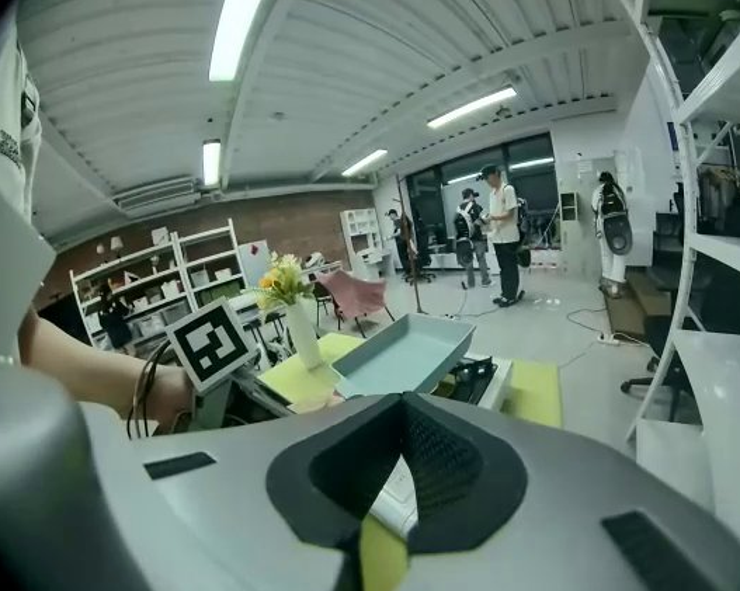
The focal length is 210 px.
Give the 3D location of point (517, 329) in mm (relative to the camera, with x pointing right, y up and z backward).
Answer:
(1437, -344, -1774)

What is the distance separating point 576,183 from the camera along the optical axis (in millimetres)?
1949

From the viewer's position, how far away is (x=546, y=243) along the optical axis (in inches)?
115.16

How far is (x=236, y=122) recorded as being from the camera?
1695 millimetres

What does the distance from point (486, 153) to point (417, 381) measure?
4.793m

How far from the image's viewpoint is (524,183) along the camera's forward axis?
9.785 feet

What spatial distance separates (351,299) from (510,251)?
74.74 inches

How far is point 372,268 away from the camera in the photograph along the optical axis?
5047mm

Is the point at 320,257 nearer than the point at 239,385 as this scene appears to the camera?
No

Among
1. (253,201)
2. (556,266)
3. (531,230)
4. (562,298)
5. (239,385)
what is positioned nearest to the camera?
(239,385)

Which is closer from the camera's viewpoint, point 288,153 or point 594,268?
point 594,268

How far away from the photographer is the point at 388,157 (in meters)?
4.288

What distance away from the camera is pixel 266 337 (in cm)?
295.7

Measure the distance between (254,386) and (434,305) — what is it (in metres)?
2.874

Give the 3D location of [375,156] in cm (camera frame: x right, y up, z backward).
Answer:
(3.9, 233.0, -318.6)

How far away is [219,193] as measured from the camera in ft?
10.824

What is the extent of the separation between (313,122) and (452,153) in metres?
2.785

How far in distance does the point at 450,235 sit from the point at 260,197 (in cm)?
424.8

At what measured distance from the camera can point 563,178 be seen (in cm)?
207.8

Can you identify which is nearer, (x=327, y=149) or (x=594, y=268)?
(x=594, y=268)

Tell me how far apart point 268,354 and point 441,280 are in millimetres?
3264

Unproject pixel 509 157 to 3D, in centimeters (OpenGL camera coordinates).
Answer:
(254.6, 262.7, -303.8)

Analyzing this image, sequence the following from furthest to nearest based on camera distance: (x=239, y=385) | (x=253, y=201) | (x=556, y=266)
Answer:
(x=253, y=201) > (x=556, y=266) > (x=239, y=385)
